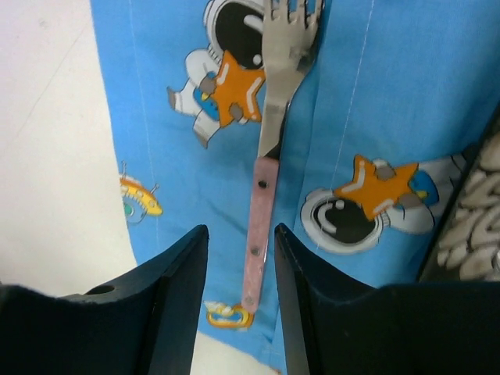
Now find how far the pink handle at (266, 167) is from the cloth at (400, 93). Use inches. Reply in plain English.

Measured in 3D, the distance from the cloth at (400, 93) to the pink handle at (266, 167) is 2.6 in.

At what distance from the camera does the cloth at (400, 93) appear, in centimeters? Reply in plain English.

The estimated depth of the cloth at (400, 93) from the camera is 11.2 cm.

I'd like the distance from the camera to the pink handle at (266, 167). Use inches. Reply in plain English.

The pink handle at (266, 167) is at a depth of 5.9 in.

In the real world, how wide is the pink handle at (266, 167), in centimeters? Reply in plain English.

The real width of the pink handle at (266, 167) is roughly 1.2 cm.

